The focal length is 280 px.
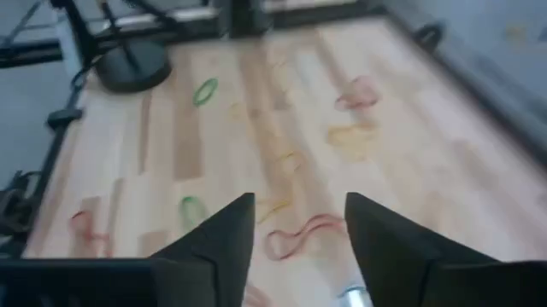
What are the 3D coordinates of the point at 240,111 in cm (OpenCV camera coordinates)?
(-6.1, -8.0, 50.8)

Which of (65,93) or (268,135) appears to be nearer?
(268,135)

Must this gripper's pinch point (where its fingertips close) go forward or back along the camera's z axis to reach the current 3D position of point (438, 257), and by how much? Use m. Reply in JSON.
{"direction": "back", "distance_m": 0.050}

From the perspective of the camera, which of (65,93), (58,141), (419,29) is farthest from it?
(419,29)

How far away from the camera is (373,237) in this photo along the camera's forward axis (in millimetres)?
82

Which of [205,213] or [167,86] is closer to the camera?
[205,213]

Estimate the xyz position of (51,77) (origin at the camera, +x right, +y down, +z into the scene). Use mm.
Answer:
(-476, -167, 590)

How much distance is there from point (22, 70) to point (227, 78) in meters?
0.462

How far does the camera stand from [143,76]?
54.6 cm

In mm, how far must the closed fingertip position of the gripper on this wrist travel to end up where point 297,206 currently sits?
278

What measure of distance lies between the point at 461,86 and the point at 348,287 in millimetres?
448

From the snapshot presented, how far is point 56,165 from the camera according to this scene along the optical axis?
0.437 meters

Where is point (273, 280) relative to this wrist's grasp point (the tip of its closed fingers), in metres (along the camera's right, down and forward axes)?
(-0.012, 0.128, 0.213)

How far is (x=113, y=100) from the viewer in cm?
53.8

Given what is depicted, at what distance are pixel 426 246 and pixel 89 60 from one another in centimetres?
74.2

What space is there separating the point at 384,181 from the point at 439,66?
13.27 inches

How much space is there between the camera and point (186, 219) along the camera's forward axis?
1.225ft

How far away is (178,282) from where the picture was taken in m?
0.041

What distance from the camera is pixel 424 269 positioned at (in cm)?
6.0

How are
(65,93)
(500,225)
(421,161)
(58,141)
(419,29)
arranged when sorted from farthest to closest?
(419,29), (65,93), (58,141), (421,161), (500,225)

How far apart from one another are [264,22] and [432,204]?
21.32 inches

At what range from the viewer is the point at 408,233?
2.81 inches

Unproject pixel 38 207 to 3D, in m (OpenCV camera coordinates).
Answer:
(-0.330, 0.074, 0.387)

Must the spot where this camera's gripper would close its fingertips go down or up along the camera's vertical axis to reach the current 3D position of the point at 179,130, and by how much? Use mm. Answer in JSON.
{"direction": "up", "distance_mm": 60}

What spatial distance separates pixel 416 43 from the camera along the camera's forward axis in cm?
62.9

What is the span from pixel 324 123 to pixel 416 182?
17.4 cm
